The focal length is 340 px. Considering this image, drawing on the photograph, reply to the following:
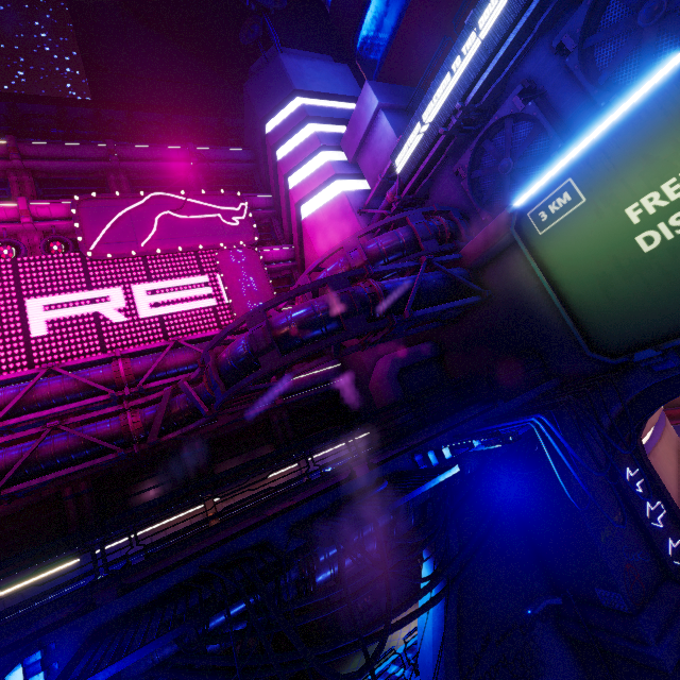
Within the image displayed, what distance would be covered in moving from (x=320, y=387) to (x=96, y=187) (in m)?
19.7

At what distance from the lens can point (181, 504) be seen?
16531 mm

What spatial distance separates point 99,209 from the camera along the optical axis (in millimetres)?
19719

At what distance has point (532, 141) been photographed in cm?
1327

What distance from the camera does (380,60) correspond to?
91.1 ft

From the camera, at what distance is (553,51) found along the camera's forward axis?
1184cm

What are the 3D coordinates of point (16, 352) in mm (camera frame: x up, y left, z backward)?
(-563, 14913, -15672)

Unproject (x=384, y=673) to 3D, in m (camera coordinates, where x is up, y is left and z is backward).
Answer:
(-12.76, -1.69, -13.02)

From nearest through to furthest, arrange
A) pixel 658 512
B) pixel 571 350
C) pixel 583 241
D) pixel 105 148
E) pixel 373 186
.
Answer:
1. pixel 583 241
2. pixel 571 350
3. pixel 658 512
4. pixel 373 186
5. pixel 105 148

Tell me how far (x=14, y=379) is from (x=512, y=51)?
2481cm

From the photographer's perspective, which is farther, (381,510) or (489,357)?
(489,357)

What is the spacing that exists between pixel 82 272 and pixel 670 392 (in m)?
26.2

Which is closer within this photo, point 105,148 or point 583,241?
point 583,241

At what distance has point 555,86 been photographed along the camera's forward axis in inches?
497

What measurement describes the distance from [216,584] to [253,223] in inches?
840

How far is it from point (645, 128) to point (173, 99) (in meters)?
61.6

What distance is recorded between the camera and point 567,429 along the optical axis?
1210cm

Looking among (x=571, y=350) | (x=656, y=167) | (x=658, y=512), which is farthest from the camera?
(x=658, y=512)

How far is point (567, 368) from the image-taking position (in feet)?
38.1

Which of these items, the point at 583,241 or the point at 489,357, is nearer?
the point at 583,241

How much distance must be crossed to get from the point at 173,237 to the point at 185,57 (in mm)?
42821

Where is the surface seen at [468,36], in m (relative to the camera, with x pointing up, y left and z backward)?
(11.24, -4.75, -12.60)

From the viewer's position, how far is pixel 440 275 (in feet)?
43.0
